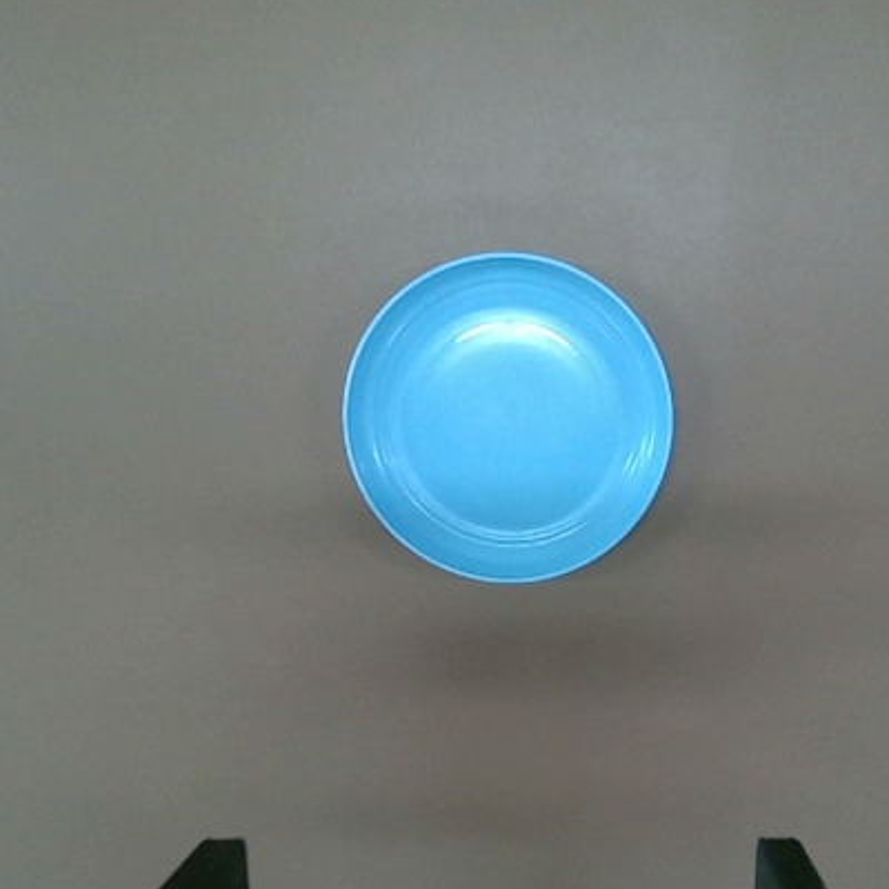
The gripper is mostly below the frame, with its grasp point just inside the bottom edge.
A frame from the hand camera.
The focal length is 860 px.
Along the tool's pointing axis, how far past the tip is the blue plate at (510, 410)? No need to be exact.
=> about 38 centimetres
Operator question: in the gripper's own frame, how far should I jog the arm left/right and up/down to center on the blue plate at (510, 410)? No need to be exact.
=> left 2 centimetres and up 10 centimetres
